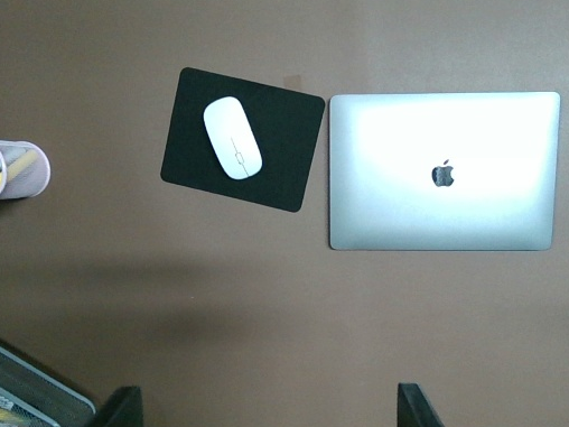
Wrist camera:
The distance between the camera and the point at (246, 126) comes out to 0.600 m.
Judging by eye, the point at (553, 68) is 0.565 m from the camera.
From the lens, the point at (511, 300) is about 0.593 m away.
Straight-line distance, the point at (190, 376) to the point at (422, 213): 0.418 m.
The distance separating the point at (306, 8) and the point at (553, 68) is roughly 0.339 m.
